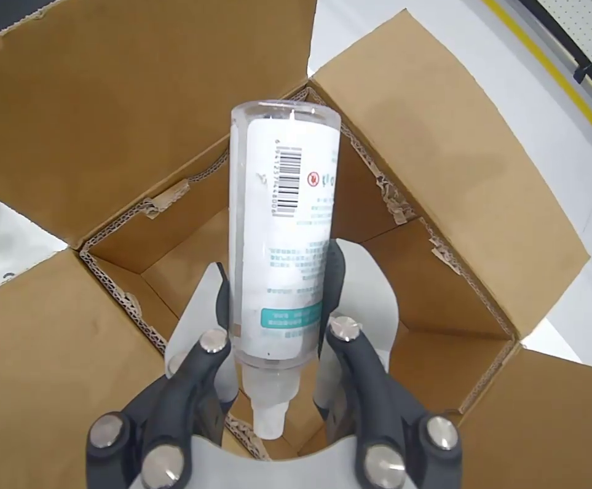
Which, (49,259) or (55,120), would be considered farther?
(49,259)

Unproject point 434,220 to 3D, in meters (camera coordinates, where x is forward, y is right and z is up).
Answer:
(0.263, 0.120, 0.017)

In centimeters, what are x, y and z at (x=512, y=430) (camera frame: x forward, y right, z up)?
(20.8, 15.8, -13.7)

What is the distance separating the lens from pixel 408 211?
273mm

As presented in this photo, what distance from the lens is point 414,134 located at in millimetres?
271

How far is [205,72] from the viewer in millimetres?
178

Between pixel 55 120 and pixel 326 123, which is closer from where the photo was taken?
pixel 326 123

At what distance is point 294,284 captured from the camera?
0.098m

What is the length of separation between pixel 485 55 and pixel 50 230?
2.097 metres

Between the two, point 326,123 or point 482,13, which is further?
point 482,13

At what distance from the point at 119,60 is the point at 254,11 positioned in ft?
0.275

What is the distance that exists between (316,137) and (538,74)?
2308 mm

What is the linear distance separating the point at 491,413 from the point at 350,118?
267 millimetres

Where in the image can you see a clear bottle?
(285, 215)

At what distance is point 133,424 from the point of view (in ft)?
0.221

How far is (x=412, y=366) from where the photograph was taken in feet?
1.090

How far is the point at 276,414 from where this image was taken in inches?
4.63

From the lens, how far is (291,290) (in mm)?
98
